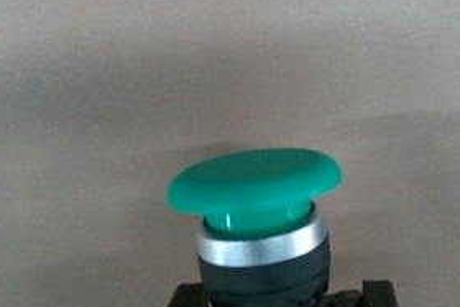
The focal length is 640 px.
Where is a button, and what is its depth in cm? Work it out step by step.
Position in the image: (252, 191)
Opposite edges: (170, 203), (336, 185)
Size in pixels = √((336 - 170)² + (203 - 185)²) = 167 px
True size ≈ 3.5 cm
Depth = focal length · true size / size in pixels = 640 · 3.5 / 167 = 13.4 cm
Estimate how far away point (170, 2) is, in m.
0.20
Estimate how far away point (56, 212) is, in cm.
20.1
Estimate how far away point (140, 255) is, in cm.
20.3
